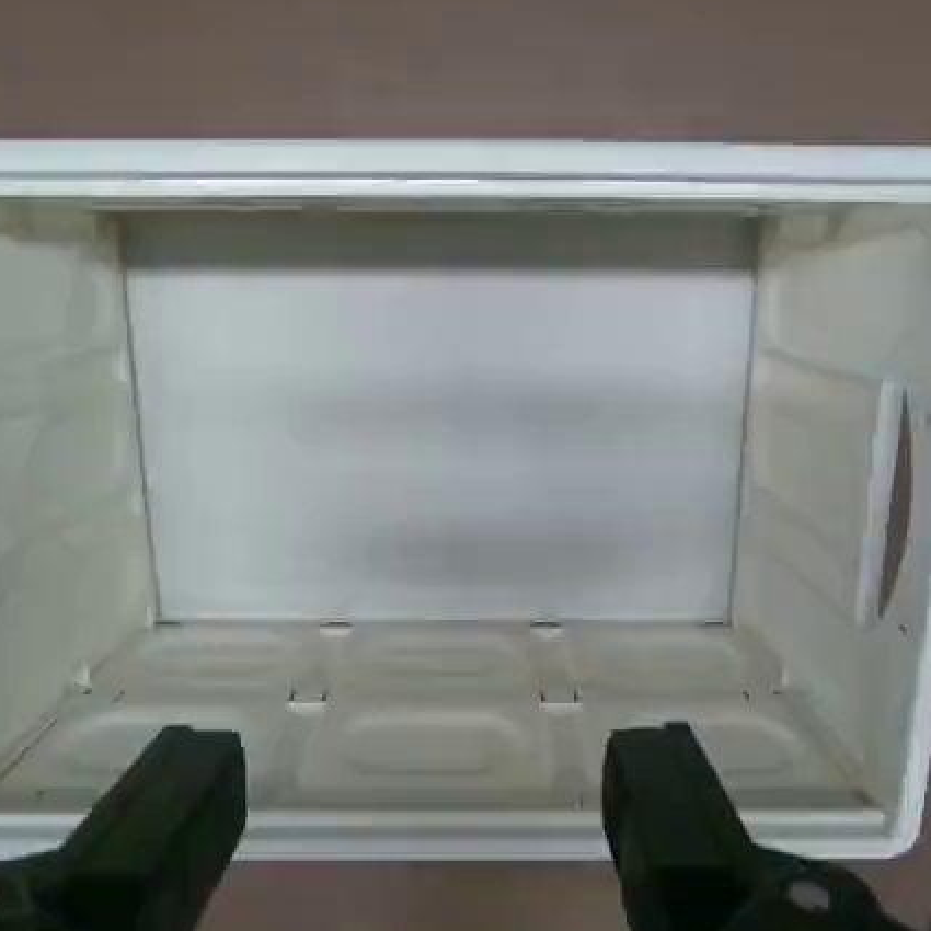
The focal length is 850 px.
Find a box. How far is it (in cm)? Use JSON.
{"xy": [421, 465], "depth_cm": 50.8}
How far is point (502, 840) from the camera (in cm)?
34.5
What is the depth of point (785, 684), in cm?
46.0
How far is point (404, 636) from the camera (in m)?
0.514
